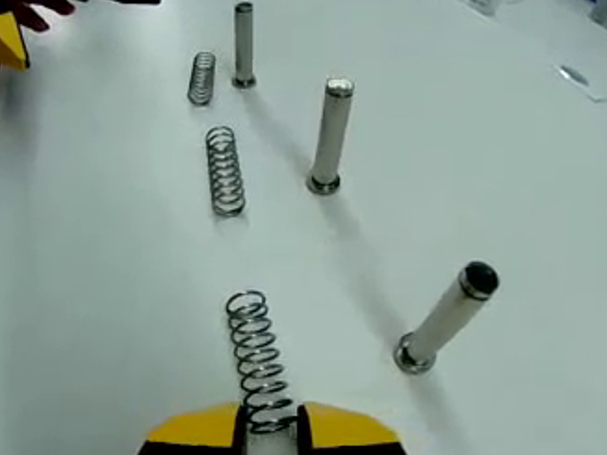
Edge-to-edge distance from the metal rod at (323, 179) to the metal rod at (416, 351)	3 inches
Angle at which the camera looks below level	51 degrees
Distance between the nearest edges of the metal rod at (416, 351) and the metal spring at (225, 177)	4 inches
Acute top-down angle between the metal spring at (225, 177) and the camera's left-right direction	76 degrees
